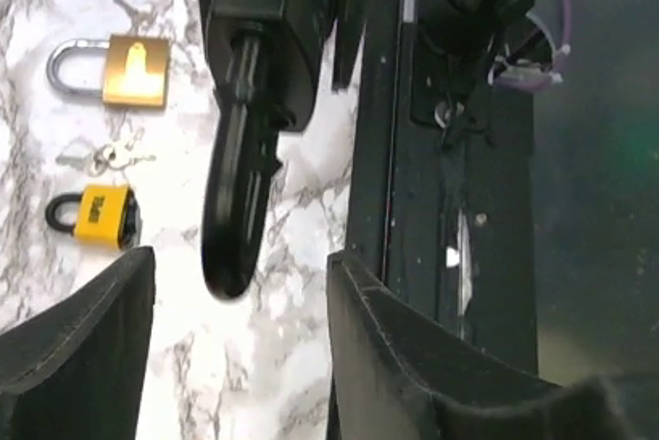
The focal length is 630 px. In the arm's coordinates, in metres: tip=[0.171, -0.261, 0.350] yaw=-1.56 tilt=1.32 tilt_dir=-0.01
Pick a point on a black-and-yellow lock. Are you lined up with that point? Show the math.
Black-and-yellow lock: pixel (107, 210)
Where the gripper would land if it went straight down: (240, 266)
Gap right in the picture ≈ -0.085 m
Gap up in the picture ≈ 0.139 m
Picture right, in the arm's axes = (cos(yaw), sin(yaw)) = (cos(-1.56), sin(-1.56)) = (0.011, -1.000)
Picture up, in the arm's axes = (-sin(yaw), cos(yaw)) = (1.000, 0.011)
Move = gap right * picture right + gap up * picture up = -0.085 * (0.011, -1.000) + 0.139 * (1.000, 0.011) = (0.138, 0.087) m
Goal = tip + move = (0.171, -0.261) + (0.138, 0.087) = (0.309, -0.174) m
Distance to move = sqrt(0.138^2 + 0.087^2) = 0.163 m
Lined up (within 0.02 m)? 0.163 >= 0.02, so no
